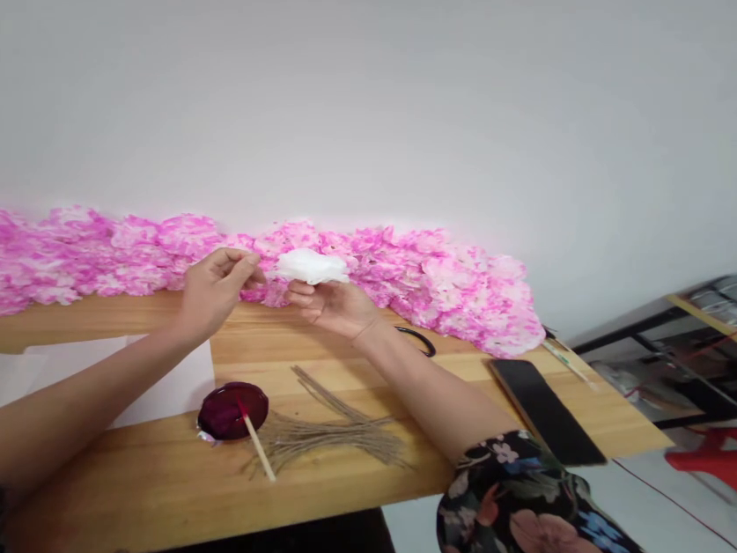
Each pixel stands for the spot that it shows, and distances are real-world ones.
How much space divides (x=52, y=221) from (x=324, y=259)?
319mm

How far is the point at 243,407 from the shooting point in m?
0.257

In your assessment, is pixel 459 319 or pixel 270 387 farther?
pixel 459 319

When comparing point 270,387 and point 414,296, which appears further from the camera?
point 414,296

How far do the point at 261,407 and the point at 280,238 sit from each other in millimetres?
277

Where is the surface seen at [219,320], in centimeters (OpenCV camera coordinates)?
(-14.4, 5.7, 24.5)

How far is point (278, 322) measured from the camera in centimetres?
39.2

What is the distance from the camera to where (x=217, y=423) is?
235mm

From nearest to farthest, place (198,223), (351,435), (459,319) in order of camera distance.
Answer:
1. (351,435)
2. (198,223)
3. (459,319)

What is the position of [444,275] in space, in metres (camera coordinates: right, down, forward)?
(0.111, -0.001, 0.452)

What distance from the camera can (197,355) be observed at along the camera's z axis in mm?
308

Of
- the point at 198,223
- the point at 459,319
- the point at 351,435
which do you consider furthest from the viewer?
the point at 459,319

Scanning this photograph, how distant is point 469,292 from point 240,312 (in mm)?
361

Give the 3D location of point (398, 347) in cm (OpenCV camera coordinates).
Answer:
(3.2, 10.7, 32.4)

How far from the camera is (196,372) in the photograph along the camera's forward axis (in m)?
0.288

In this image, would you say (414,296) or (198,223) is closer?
(198,223)

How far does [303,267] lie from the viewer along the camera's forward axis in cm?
25.6

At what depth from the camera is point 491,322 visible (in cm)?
48.4

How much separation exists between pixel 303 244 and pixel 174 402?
295 mm

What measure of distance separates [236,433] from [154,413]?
0.295 feet

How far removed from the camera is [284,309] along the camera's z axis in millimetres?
412

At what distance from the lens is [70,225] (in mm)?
261

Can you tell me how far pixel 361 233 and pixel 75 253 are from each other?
0.374m
